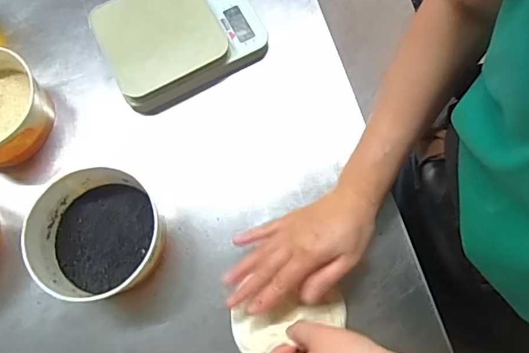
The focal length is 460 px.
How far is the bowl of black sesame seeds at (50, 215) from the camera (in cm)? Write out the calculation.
Edges: (20, 234), (164, 234)
Real span: about 15.1 cm
Span in the image = 164 - 20 = 144 px
Distance = focal length * real span / span in the image = 460 * 15.1 / 144 = 48.2 cm
